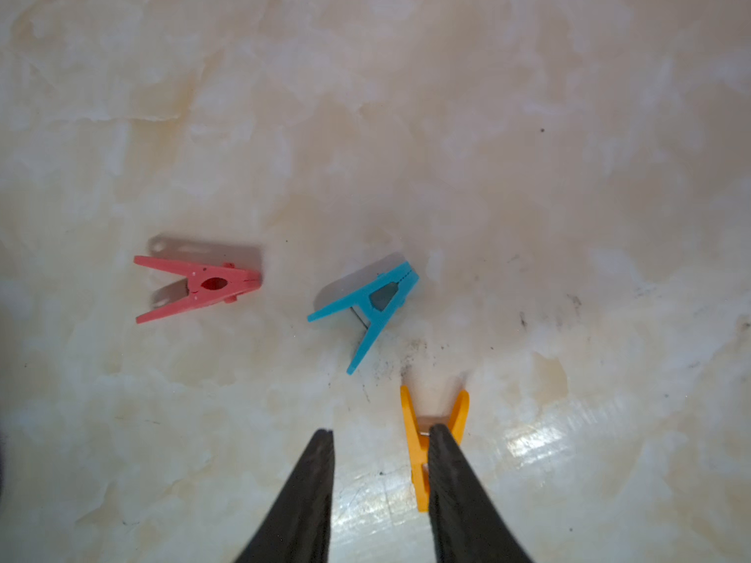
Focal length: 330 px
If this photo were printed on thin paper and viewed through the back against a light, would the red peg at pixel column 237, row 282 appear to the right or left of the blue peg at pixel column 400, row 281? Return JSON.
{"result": "right"}
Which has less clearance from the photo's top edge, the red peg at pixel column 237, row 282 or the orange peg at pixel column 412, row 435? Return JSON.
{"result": "the red peg"}
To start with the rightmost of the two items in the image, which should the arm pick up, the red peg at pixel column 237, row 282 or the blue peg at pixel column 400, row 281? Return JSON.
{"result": "the blue peg"}
